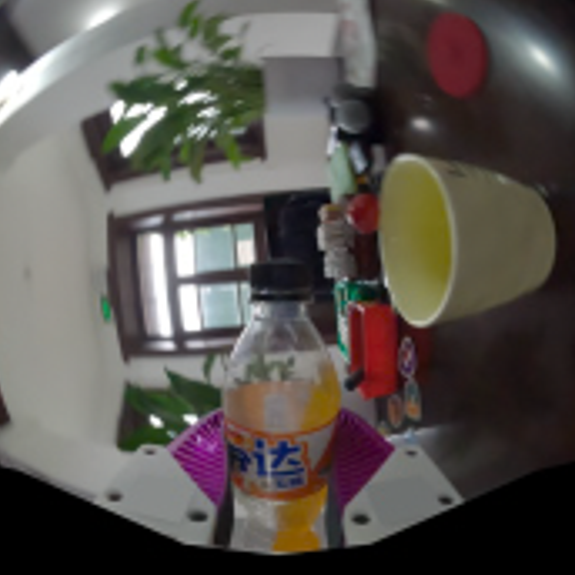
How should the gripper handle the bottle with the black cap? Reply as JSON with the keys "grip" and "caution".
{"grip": "Hold it around the body with gentle, even pressure and keep it upright.", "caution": "Avoid squeezing hard, since the plastic can buckle and there is liquid inside."}
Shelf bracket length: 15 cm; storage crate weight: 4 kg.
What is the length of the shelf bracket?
The shelf bracket is 15 cm long.
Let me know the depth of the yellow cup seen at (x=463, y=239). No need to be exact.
The yellow cup seen at (x=463, y=239) appears at a camera distance of 103 mm.
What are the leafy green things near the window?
They are plants.
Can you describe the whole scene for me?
A gripper with purple ribbed fingers is holding a plastic bottle of orange drink in a room that appears turned on its side. A pale cup and a group of small items, including a red one, sit on a dark, shiny table. Green plants, pale walls and a window with a dark wooden frame are in the background.
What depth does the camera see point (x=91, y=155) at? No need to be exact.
Relative to the camera, point (x=91, y=155) sits at a depth of 2778 mm.
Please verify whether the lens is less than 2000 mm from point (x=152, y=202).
No
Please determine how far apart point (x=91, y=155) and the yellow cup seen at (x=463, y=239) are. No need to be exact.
The Euclidean distance from point (x=91, y=155) to the yellow cup seen at (x=463, y=239) measures 4037 mm.
